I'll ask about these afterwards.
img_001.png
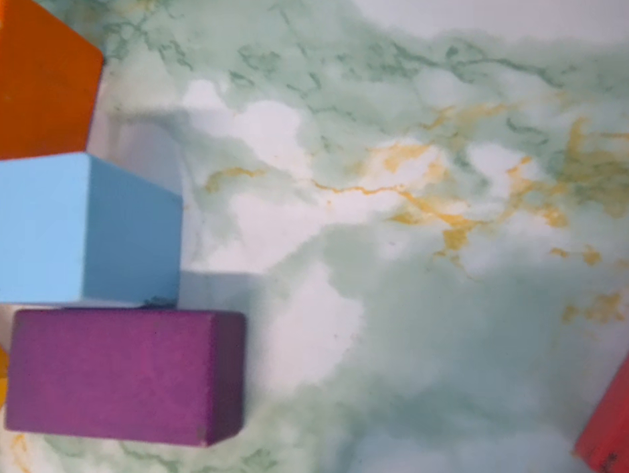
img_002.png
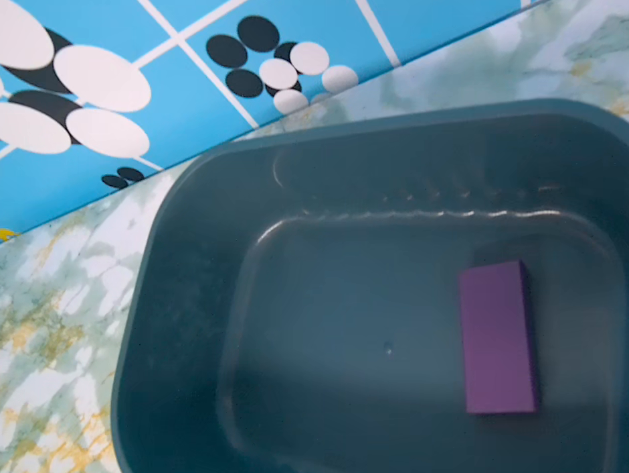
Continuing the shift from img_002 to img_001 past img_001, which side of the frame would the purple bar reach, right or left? Left
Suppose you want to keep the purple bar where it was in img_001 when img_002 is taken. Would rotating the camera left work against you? Yes
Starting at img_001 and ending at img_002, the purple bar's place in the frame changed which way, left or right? Right
